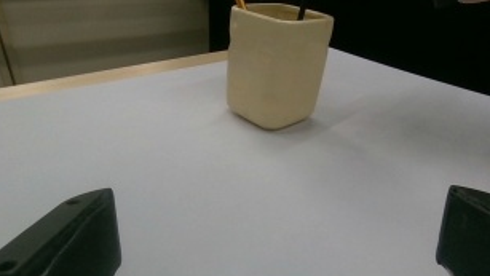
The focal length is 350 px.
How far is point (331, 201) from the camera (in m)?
0.277
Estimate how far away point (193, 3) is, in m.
1.694
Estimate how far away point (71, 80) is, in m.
0.487
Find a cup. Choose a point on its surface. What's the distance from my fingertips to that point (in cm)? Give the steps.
Where the fingertips would meet: at (274, 201), depth ~ 11.4 cm
Cup: at (276, 63), depth ~ 32.1 cm
Ahead = object depth - fingertip depth = 32.1 - 11.4 = 20.7 cm
Right of the fingertips ~ 2.0 cm
Down from the fingertips ~ -11.5 cm
Total distance = sqrt(ahead**2 + right**2 + down**2) = sqrt(20.7**2 + 2.0**2 + (-11.5)**2) = 23.8 cm
